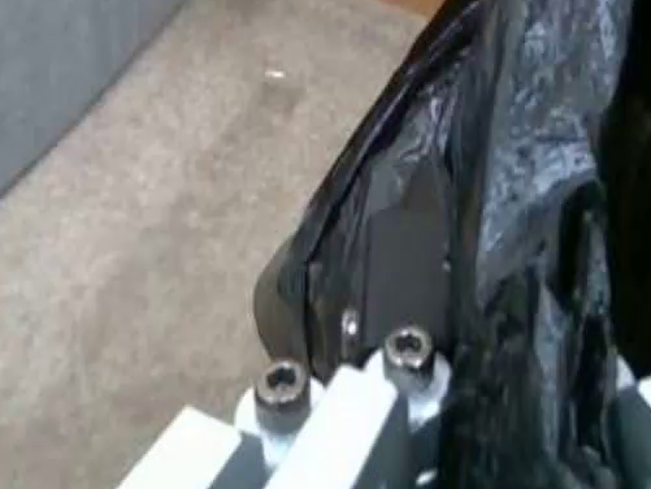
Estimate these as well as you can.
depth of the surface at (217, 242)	58 cm
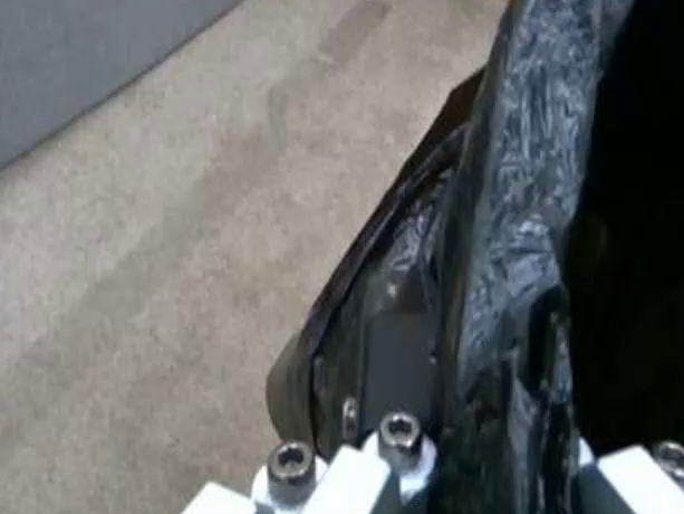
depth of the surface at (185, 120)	65 cm
